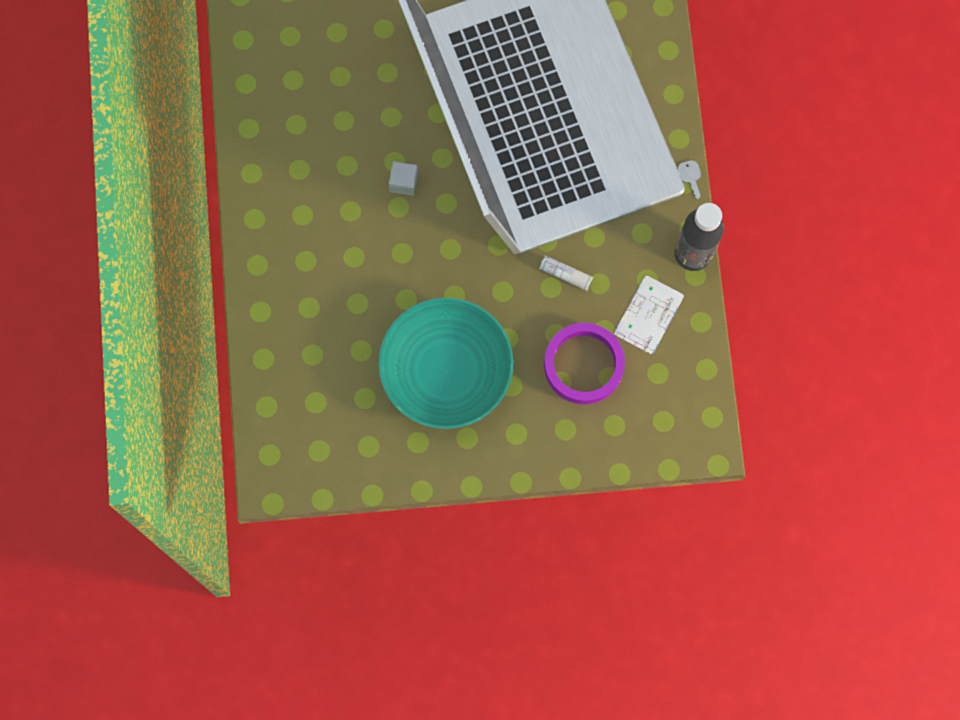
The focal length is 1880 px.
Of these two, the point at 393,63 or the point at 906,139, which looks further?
the point at 906,139

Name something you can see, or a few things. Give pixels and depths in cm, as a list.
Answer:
- battery [566,273]: 230.8 cm
- block [403,178]: 232.1 cm

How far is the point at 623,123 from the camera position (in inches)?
92.92

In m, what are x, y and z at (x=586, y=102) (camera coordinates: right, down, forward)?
(0.134, -0.324, 2.366)

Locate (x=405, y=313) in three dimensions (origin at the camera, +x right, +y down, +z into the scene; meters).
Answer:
(-0.090, -0.056, 2.271)

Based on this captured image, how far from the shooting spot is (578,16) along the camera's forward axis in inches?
94.21

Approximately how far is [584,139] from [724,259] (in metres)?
0.74

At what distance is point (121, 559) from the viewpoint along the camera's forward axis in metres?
2.91

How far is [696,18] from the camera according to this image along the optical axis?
3.13m

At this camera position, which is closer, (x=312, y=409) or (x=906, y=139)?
(x=312, y=409)

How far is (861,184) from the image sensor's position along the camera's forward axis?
10.052ft

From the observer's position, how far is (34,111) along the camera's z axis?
3.08m

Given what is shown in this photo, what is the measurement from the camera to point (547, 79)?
7.781 feet

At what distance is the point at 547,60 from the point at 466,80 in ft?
0.35

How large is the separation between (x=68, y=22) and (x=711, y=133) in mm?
1078

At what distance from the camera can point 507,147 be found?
7.714ft

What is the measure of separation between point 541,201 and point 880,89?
1.00 meters
